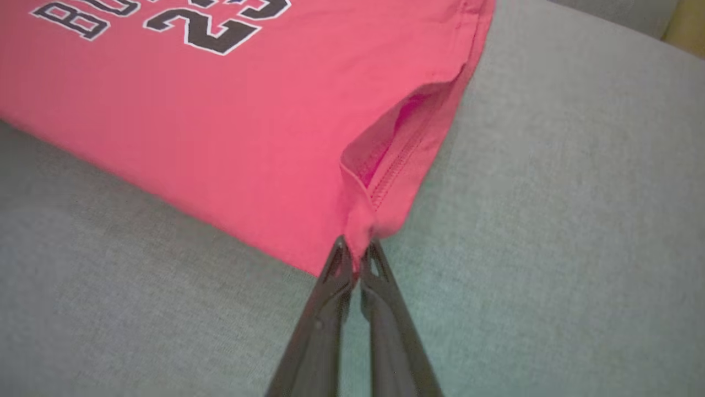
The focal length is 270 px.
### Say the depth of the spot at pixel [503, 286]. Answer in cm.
15.0

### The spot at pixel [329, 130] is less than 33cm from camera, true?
yes

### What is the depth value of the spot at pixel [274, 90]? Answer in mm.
170

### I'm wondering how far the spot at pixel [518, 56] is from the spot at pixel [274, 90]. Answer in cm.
18.2

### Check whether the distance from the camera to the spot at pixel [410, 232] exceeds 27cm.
no

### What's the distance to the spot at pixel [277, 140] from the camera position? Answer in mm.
159

